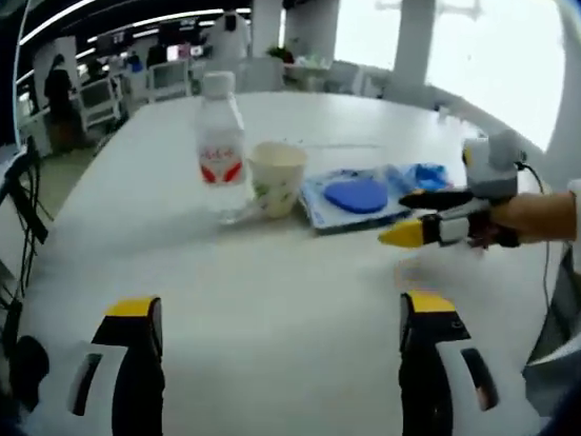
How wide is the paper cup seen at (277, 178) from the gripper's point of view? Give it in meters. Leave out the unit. 0.056
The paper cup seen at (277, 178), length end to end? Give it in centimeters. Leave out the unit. 9.3
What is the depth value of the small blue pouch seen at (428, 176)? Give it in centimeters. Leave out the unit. 37.7
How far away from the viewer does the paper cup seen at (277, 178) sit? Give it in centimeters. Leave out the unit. 24.7
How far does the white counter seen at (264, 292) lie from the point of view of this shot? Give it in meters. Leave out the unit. 0.207
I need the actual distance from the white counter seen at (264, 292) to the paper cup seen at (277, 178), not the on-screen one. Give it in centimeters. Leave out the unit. 12.2
